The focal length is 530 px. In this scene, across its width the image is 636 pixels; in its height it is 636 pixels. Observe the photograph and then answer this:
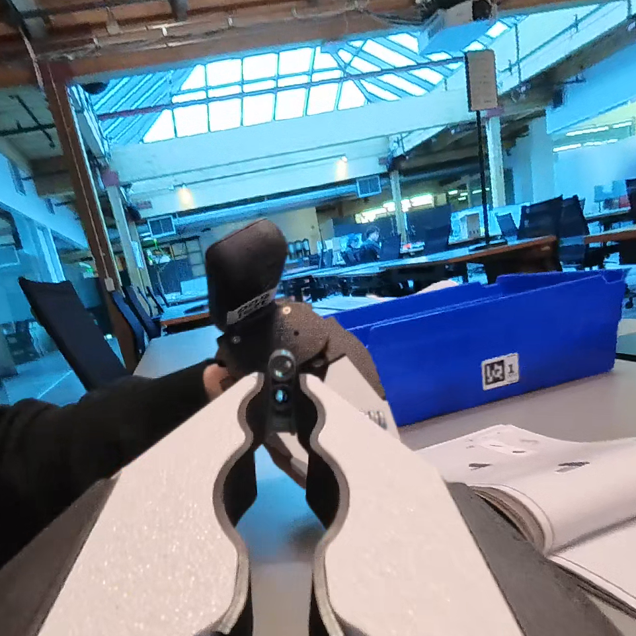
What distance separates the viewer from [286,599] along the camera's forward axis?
26.0 centimetres

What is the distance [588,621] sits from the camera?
0.217 ft

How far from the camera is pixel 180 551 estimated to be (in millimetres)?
73

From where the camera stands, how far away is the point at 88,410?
39.7 centimetres

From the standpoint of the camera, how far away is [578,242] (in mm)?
4676

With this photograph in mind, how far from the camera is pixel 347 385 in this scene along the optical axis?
33.6cm

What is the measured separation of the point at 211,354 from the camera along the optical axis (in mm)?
1178

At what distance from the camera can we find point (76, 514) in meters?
0.079
